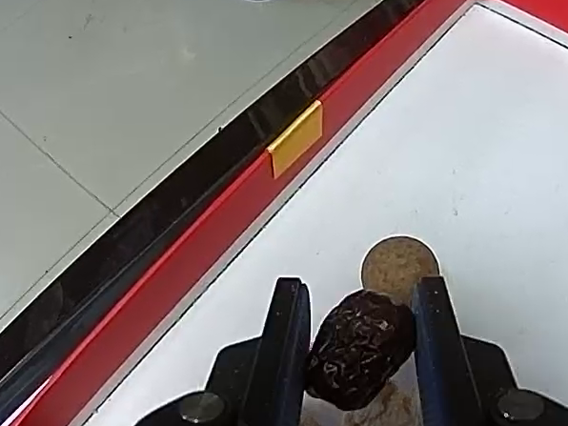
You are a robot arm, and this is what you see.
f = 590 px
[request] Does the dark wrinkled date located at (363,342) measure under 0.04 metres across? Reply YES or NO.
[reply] YES
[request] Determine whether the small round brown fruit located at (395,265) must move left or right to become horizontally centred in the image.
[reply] left
